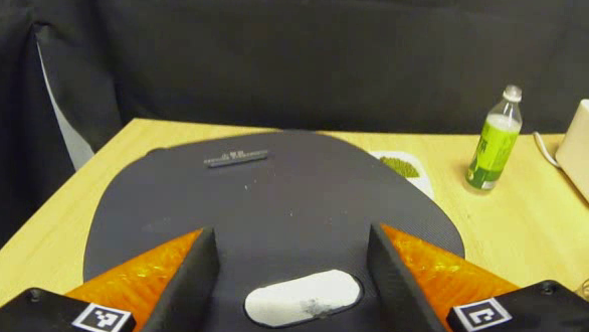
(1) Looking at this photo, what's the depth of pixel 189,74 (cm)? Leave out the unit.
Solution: 70.6
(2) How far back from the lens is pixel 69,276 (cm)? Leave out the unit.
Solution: 33.7
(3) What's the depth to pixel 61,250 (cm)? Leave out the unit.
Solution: 37.3
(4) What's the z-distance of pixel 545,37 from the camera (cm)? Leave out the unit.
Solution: 52.2
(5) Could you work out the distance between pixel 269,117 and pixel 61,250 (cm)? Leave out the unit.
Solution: 54.9
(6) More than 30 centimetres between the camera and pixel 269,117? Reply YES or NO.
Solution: YES
